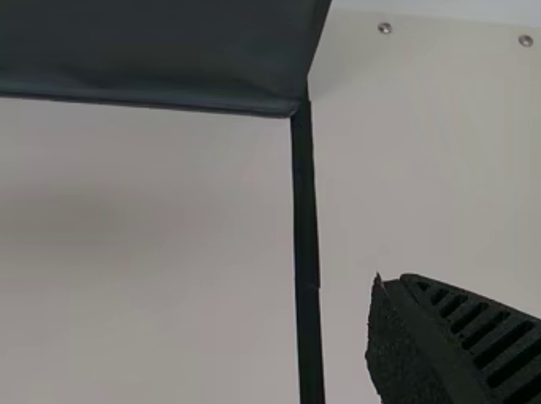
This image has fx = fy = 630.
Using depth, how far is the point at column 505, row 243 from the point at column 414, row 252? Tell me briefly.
It comes to 0.079 m.
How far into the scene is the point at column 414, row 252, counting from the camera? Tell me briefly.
Roughly 0.508 m.
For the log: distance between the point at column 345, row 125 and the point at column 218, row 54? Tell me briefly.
Just about 0.132 m.
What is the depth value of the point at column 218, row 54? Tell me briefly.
I'd estimate 0.499 m.
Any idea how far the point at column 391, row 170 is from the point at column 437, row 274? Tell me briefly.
About 0.098 m apart.
